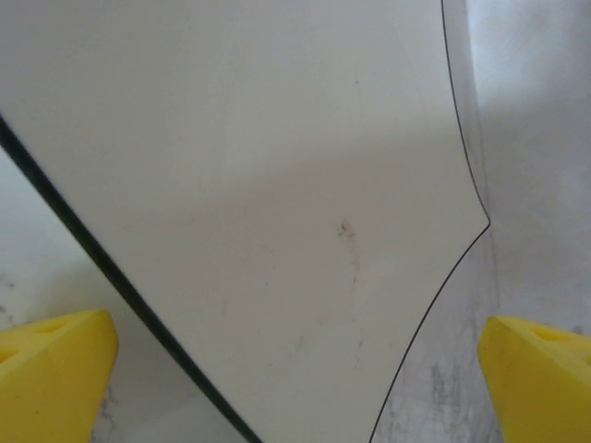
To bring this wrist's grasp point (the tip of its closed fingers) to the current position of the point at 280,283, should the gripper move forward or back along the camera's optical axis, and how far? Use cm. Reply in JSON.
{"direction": "forward", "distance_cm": 5.2}

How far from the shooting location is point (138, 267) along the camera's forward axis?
0.10m

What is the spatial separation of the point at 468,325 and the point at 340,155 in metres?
0.27

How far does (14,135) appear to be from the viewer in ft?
0.26

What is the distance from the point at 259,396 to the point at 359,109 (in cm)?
13.8

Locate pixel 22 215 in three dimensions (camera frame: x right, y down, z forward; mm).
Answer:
(-62, -1, 82)

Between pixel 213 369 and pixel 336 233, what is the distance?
8.2 cm

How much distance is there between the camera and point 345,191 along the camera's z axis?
0.577ft

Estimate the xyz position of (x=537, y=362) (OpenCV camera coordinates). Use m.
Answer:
(0.049, 0.029, 0.073)

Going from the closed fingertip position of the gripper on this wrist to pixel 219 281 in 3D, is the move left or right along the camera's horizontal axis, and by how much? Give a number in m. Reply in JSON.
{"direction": "left", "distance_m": 0.027}

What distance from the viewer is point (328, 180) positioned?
0.540 feet

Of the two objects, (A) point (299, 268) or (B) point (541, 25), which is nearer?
(A) point (299, 268)

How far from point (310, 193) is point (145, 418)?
0.10 m

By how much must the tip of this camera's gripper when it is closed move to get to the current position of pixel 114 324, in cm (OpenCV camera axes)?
(-5.0, -0.1, 0.3)

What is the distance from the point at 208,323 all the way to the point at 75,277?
0.05 metres

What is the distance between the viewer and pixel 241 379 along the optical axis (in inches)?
5.35

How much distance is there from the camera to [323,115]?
15.8 cm

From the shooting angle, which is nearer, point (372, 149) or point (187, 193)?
point (187, 193)

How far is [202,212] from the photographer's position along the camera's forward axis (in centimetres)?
11.7

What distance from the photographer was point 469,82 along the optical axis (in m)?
0.29

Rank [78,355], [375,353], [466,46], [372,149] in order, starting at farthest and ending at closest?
[466,46] → [375,353] → [372,149] → [78,355]

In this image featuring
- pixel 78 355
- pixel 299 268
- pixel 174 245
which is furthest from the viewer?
pixel 299 268

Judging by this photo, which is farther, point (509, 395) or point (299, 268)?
point (299, 268)

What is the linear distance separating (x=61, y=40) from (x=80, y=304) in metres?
0.07

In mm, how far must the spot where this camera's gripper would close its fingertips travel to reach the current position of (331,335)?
88

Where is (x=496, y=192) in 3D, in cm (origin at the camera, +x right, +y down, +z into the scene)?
(19.5, -2.7, 34.7)

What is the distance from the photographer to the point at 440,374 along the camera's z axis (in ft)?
0.98
